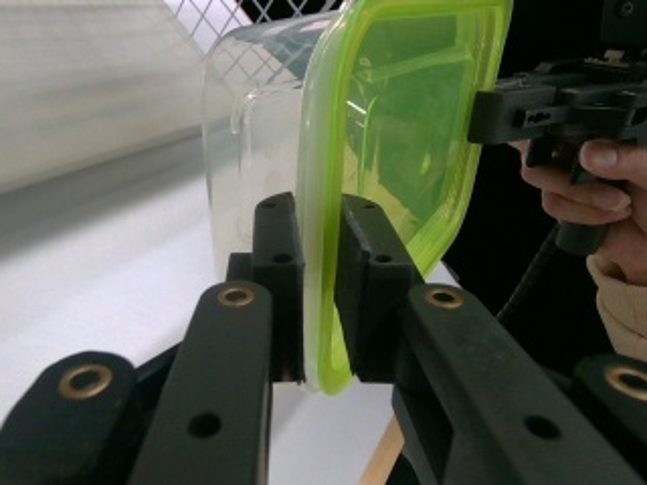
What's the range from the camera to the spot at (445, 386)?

~63 mm

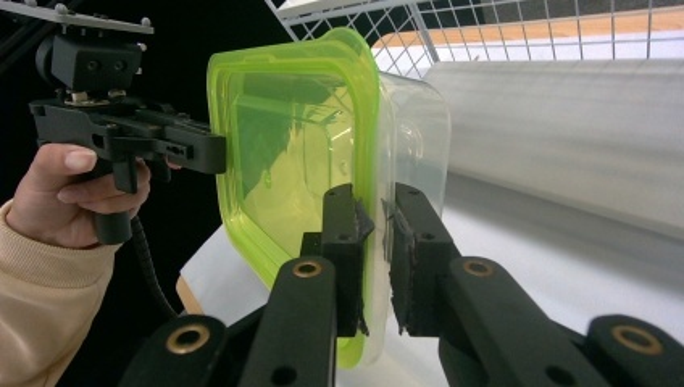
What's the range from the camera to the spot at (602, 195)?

~260 mm

